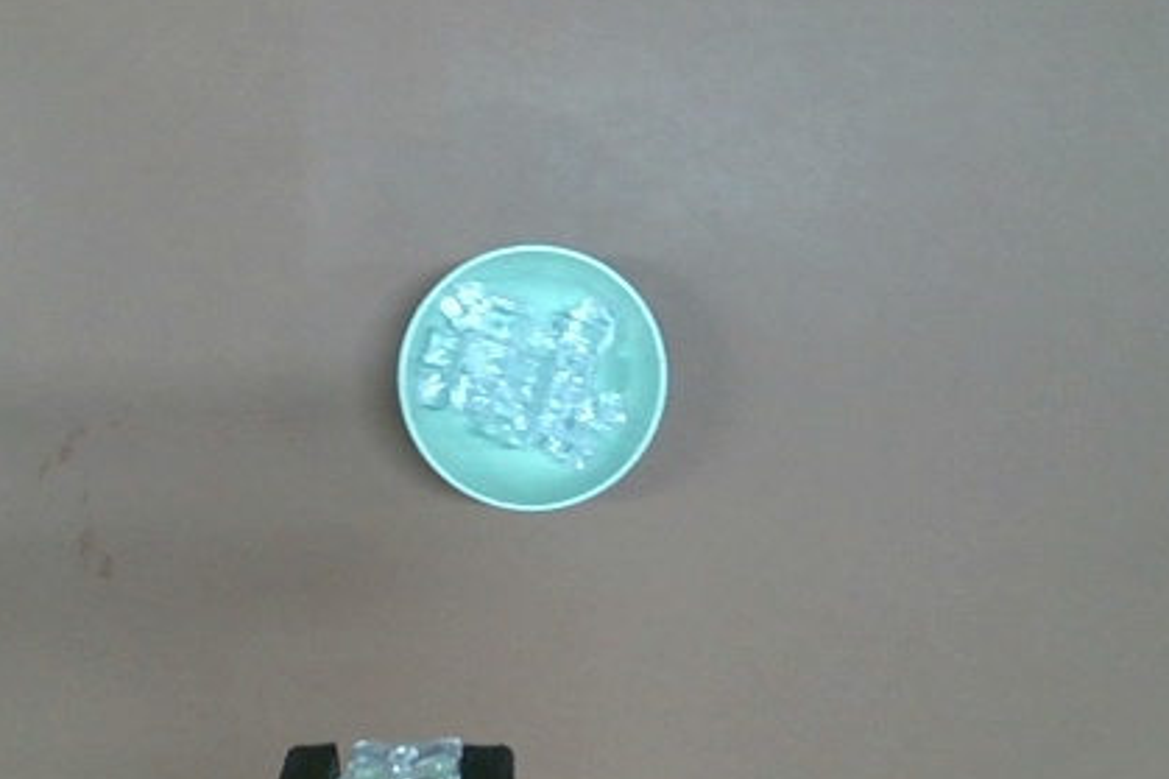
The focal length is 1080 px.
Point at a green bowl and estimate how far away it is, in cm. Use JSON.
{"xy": [539, 275], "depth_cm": 56.1}
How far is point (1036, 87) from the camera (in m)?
0.570
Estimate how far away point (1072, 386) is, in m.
0.594
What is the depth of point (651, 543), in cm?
60.8
